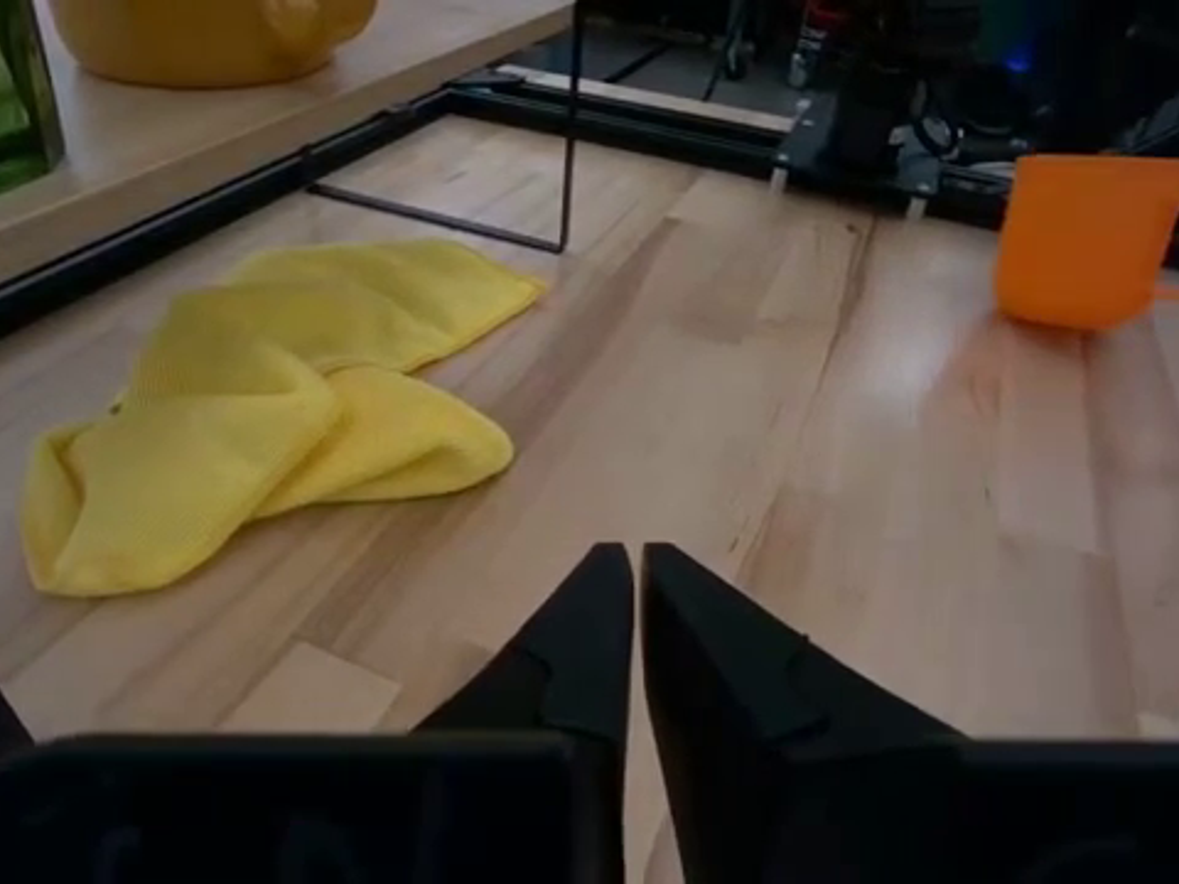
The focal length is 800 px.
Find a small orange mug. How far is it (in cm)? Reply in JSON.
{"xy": [1096, 205], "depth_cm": 43.0}
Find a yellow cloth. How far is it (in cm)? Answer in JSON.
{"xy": [273, 418], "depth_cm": 29.9}
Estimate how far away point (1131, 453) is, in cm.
40.1
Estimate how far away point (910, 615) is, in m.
0.309
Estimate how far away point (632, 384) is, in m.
0.417
